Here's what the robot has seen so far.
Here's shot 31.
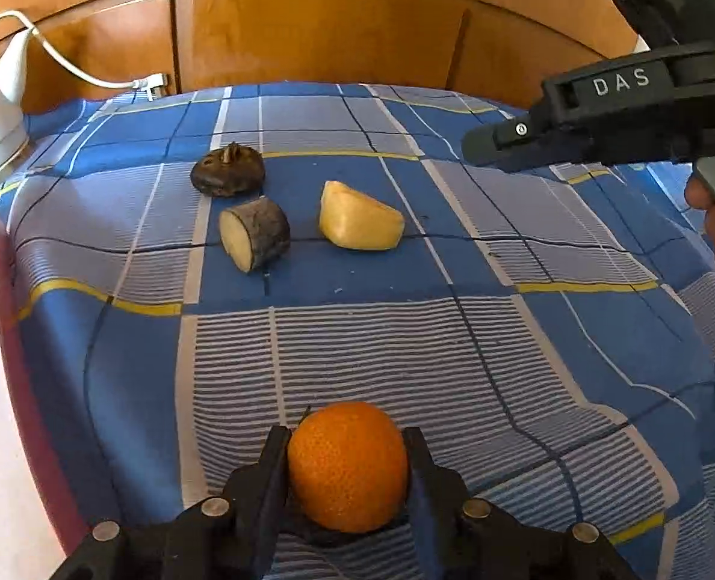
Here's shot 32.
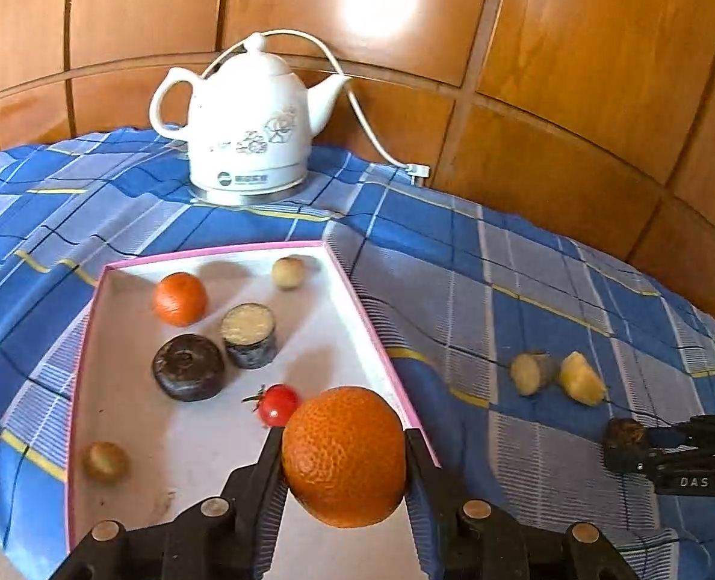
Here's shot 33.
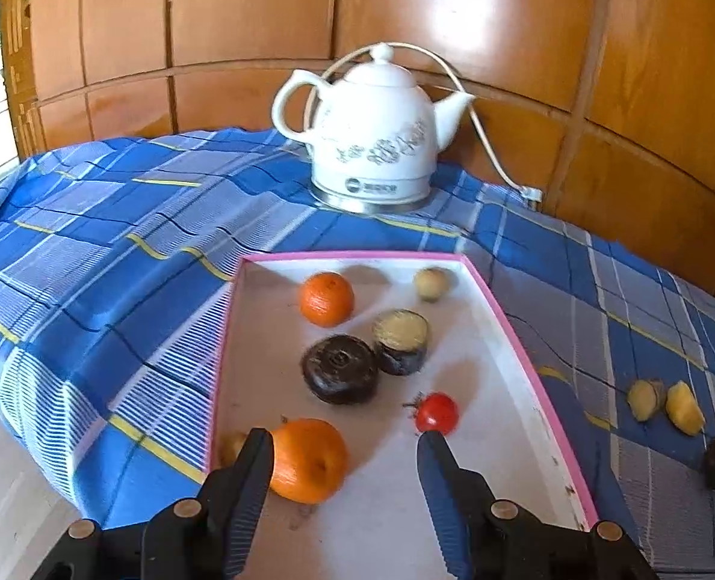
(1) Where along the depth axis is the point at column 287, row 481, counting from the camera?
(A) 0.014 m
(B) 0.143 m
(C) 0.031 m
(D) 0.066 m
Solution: B
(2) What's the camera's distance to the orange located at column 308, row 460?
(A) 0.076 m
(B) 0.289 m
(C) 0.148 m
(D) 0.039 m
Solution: C
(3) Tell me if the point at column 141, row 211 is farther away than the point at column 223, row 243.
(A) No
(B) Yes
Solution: B
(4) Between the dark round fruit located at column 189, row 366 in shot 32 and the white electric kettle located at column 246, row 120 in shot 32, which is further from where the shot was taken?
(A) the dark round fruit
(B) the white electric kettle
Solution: B
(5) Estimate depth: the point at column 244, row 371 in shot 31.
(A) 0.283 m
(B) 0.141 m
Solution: B
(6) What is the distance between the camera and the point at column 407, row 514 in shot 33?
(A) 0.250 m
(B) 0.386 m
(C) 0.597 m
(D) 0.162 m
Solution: D
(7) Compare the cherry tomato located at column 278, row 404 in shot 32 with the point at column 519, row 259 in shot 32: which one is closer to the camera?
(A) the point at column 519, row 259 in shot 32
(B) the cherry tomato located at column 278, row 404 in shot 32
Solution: B
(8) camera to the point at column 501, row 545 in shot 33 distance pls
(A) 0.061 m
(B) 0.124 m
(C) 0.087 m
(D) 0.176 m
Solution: A
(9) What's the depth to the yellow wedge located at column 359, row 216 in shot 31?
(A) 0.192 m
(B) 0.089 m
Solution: A
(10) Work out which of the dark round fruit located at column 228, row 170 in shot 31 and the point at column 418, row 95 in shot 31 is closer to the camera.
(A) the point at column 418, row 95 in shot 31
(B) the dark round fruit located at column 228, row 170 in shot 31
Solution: B
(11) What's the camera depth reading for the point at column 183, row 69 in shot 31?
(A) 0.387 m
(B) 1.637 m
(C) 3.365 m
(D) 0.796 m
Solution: A
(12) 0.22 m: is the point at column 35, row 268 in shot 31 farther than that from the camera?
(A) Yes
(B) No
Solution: B
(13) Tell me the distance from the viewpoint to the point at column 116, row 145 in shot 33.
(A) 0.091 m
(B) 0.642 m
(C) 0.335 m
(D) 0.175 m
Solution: B
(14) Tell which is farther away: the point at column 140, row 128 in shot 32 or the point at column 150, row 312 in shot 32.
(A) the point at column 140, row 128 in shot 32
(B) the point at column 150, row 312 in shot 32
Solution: A
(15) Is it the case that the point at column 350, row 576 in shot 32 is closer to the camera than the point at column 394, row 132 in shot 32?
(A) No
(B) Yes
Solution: B
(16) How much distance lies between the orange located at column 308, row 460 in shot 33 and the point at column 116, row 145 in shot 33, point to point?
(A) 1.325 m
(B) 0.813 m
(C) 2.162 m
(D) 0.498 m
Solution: B
